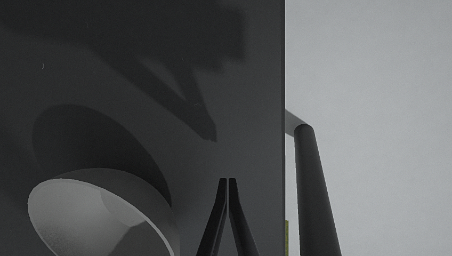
pixel (x=449, y=141) depth from viewpoint ... 36.9 in.
measured depth of the bowl at (x=103, y=215) ... 8.5 in.
farther object (pixel (x=80, y=81) | pixel (x=295, y=8)) ... Pixel (x=295, y=8).
camera proximity pixel (x=100, y=60) vs pixel (x=415, y=122) ... Pixel (x=100, y=60).
pixel (x=204, y=153) depth value ... 6.5 in.
